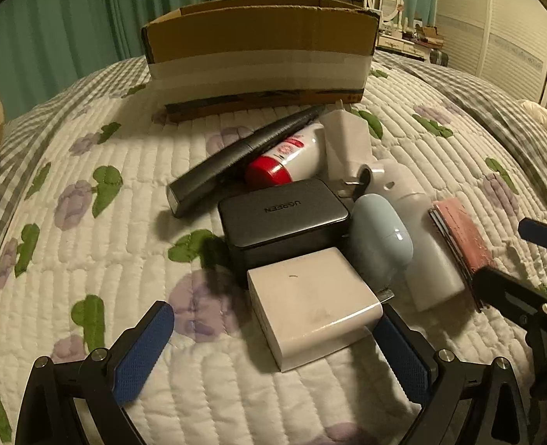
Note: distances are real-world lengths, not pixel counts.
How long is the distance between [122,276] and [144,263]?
0.055 feet

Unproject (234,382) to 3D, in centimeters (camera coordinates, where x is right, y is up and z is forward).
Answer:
(-1.7, -6.8, 8.5)

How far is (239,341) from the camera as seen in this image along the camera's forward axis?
0.327 ft

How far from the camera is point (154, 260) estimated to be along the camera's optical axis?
0.127 m

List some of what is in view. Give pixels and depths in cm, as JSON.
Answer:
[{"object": "white bottle", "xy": [424, 242], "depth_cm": 11.2}, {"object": "red-capped tube", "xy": [289, 157], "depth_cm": 15.7}, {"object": "black charger", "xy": [285, 219], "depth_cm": 12.0}, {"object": "white charger block", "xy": [312, 304], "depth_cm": 9.5}, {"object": "open cardboard box", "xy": [257, 56], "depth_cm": 17.2}, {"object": "white adapter", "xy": [345, 141], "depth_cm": 16.0}]

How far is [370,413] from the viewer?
0.075 m

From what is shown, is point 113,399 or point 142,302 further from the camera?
point 142,302

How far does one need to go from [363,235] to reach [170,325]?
103 mm

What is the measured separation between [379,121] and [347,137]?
3.40 inches

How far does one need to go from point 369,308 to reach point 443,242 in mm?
61

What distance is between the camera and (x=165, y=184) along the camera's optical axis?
168mm

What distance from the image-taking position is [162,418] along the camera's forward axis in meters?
0.068

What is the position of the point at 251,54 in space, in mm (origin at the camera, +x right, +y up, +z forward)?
(-18, 146, 170)

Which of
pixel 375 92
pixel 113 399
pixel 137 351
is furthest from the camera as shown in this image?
pixel 375 92

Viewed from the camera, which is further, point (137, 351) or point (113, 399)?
point (137, 351)

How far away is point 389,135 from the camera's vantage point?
0.664ft

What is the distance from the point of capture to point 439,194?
0.529ft

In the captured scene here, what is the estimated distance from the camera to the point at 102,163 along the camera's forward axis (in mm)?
168
